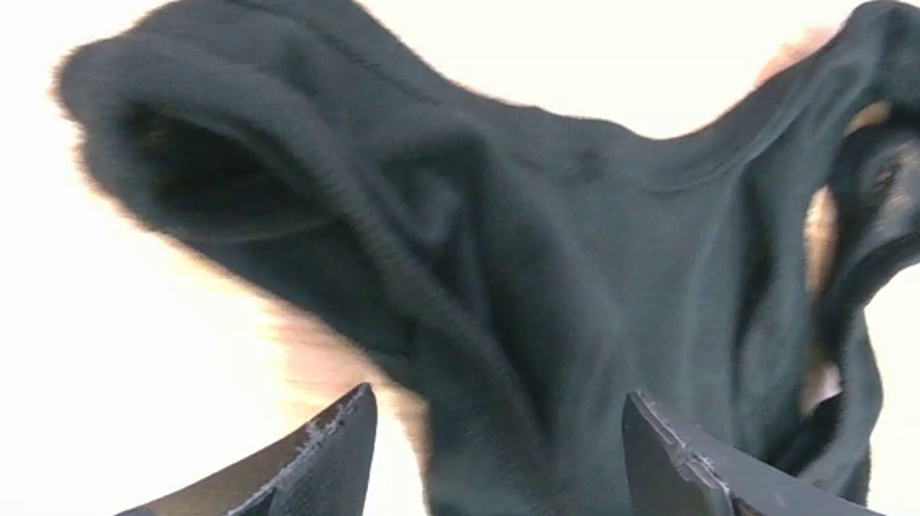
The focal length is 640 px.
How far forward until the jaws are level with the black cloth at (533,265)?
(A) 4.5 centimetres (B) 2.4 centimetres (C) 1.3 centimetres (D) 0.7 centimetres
(B)
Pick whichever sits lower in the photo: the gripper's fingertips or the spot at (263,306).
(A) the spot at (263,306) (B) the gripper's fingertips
(B)
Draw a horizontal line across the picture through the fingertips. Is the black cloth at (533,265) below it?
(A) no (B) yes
(A)
